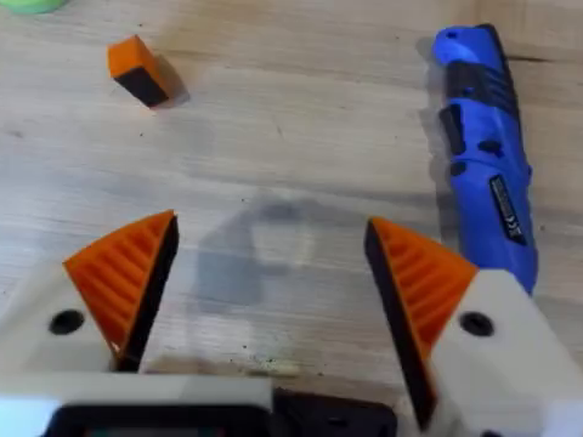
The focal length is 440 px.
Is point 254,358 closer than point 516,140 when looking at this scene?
No

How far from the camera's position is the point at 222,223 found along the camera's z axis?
13.46 inches

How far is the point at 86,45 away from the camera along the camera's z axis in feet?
1.090

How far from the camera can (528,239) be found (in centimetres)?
31.3

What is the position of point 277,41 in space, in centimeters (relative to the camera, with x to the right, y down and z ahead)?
(-1.1, -13.7, 34.1)

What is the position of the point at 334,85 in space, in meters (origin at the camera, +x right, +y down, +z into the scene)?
(0.033, -0.103, 0.344)

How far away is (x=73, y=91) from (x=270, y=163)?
6.39 inches

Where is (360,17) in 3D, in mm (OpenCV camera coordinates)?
(52, -155, 344)

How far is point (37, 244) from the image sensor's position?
1.096ft

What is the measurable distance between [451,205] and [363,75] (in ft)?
0.397

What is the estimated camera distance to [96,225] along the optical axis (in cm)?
33.6

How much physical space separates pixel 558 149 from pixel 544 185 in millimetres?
29

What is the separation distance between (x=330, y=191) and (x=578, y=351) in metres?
0.228

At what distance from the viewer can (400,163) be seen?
0.349 meters

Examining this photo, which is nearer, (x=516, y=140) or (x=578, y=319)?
(x=516, y=140)

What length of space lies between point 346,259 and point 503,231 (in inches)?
4.31

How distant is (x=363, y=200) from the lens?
1.141 ft

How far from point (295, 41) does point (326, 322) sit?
8.60 inches

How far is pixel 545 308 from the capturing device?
0.358m

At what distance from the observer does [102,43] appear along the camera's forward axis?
1.092 ft

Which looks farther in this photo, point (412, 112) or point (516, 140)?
point (412, 112)
